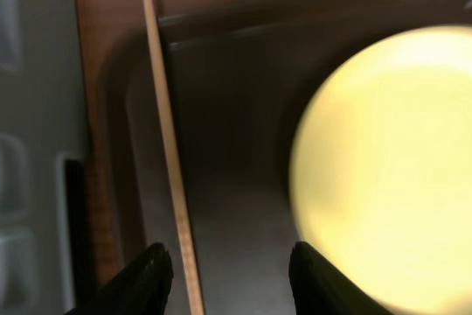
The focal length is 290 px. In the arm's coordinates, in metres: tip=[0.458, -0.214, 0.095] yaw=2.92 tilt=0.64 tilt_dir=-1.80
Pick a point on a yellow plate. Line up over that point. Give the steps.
Yellow plate: at (399, 150)
Going straight down, the gripper lands at: (222, 234)
Offset right in the picture ≈ 0.117 m
Offset up in the picture ≈ 0.056 m
Picture right, in the arm's axes = (cos(yaw), sin(yaw)) = (cos(2.92), sin(2.92)) = (-0.976, 0.220)
Picture up, in the arm's axes = (-sin(yaw), cos(yaw)) = (-0.220, -0.976)
Move = offset right · picture right + offset up · picture up = 0.117 · (-0.976, 0.220) + 0.056 · (-0.220, -0.976) = (-0.127, -0.029) m
Target = tip + move = (0.458, -0.214) + (-0.127, -0.029) = (0.331, -0.243) m
Length of the move = √((-0.127)² + (-0.029)²) = 0.130 m
Lined up already (within 0.02 m)? 0.130 ≥ 0.02, so no
